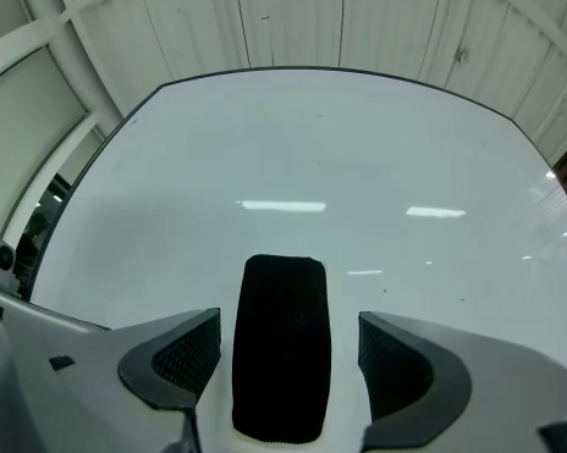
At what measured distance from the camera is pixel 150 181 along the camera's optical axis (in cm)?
24.8

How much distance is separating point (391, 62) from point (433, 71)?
1.108 ft

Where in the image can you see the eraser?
(280, 347)

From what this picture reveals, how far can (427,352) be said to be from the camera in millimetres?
50

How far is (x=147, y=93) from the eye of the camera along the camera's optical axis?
3.279ft

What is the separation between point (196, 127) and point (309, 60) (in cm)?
114.8

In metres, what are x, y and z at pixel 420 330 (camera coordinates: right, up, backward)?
(0.062, -0.048, -0.067)

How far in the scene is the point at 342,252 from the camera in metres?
0.180

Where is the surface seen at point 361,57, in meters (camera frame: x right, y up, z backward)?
(0.514, 1.110, -0.896)

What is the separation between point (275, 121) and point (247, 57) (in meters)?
1.121

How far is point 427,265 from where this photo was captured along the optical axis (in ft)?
0.544

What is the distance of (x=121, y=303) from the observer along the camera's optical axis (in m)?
0.163

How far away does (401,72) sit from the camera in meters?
0.921

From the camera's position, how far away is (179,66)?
2.966 ft

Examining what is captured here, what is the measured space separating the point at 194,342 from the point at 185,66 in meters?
1.546
